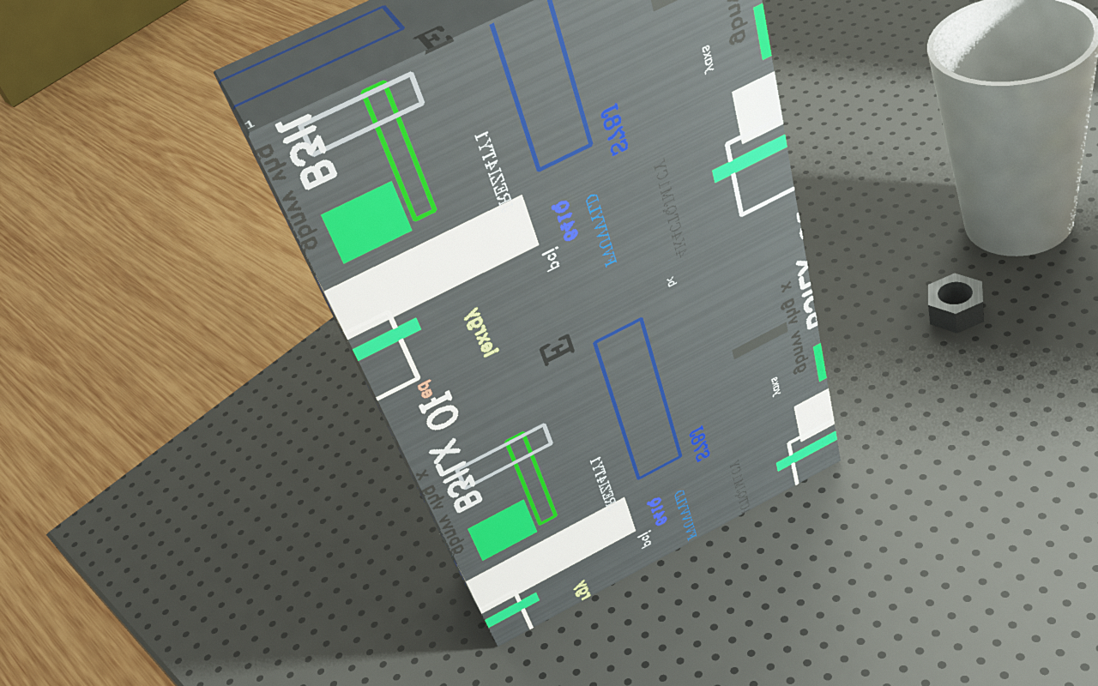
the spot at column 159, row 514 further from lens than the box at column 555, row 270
Yes.

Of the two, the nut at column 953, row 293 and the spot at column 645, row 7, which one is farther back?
The nut at column 953, row 293.

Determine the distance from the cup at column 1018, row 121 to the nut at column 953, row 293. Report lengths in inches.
3.7 inches.

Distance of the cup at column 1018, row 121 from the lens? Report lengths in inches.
24.7 inches.

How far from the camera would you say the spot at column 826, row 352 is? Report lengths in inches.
26.8 inches.

